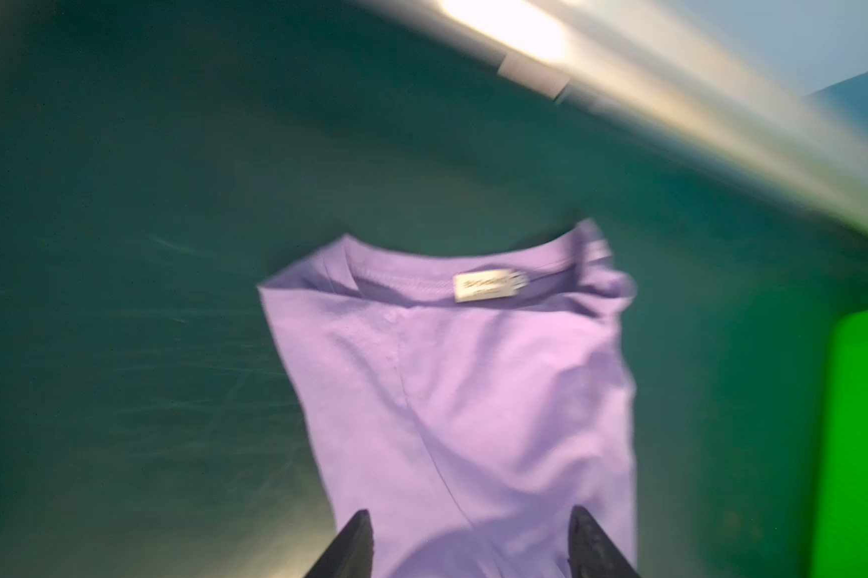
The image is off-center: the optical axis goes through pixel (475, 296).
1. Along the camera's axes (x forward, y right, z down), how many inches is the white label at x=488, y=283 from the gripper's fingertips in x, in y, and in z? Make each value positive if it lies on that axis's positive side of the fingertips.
(4.6, 0.4, -2.5)
